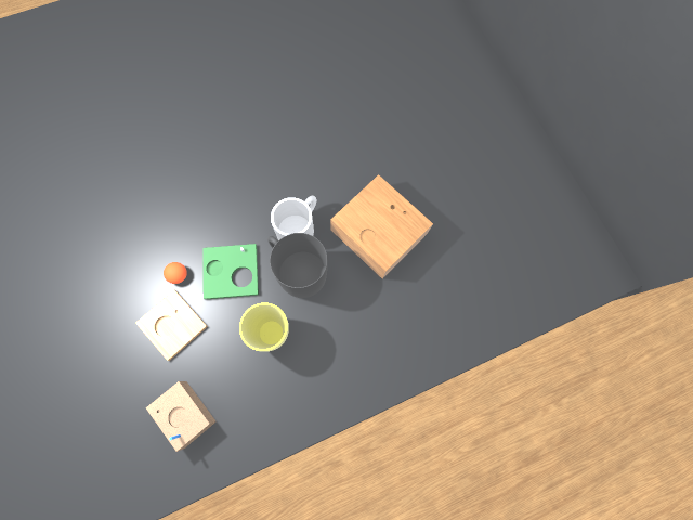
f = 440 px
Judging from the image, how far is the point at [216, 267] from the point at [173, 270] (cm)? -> 7.6
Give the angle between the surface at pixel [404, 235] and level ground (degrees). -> 0
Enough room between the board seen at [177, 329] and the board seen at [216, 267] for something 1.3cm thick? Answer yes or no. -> Yes.
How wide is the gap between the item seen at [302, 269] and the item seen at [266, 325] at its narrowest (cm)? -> 3.5
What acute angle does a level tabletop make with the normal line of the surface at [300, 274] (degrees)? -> 90
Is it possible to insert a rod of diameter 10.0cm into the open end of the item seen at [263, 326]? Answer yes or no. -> No.
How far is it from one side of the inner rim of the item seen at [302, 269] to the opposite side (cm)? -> 9.3
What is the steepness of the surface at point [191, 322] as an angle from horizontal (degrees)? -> 0
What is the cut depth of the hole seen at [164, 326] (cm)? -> 0.7
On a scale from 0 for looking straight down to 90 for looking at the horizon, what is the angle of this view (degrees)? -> 16
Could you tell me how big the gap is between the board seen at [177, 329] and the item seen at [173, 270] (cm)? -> 1.1
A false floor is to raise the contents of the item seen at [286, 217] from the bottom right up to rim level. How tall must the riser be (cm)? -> 7.4
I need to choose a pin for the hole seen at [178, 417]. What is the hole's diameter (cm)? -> 3.2
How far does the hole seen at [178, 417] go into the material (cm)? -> 0.6
